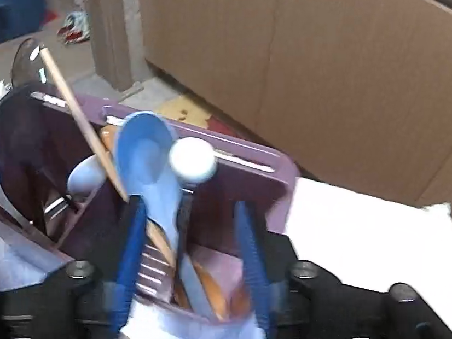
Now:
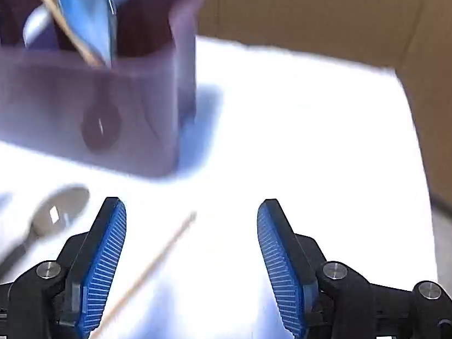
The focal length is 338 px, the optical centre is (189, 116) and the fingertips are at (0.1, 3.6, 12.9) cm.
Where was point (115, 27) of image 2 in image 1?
[188, 211]
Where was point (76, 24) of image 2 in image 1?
[137, 193]
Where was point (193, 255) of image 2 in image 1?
out of view
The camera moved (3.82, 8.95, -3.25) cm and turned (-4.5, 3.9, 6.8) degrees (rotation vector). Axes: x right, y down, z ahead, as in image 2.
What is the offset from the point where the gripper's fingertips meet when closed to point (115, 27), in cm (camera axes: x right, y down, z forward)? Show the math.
Same point in image 1: (188, 211)
Lens distortion: small
With the camera's turn undone = (188, 211) rotated by (4.5, -3.9, -6.8) degrees = (175, 184)
Parallax in y = 184 - 27 = 157 px
Pixels from centre = 184 - 116 = 68 px
Depth = (focal length * move down - pixels from centre * move ahead) / parallax = (338 * 8.95 - 68 * (-3.25)) / 157 = (3025.1 - (-221)) / 157 = 3246.1 / 157 = 20.7 cm
Right of the camera ≈ -4.7 cm
Down from the camera ≈ -5.7 cm
Offset = (right, down, depth) - fingertips = (-4.7, -5.7, 20.7) - (0.1, 3.6, 12.9) = (-4.8, -9.3, 7.8) cm
Between the fingers? no
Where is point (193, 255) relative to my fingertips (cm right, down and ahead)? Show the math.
Same point in image 1: out of view, so can't triangulate
Depth by eye ≈ 19.8 cm
Right of the camera ≈ 0.3 cm
Down from the camera ≈ 8.7 cm
Offset = (right, down, depth) - fingertips = (0.3, 8.7, 19.8) - (0.1, 3.6, 12.9) = (0.2, 5.1, 6.9) cm
Between the fingers? no
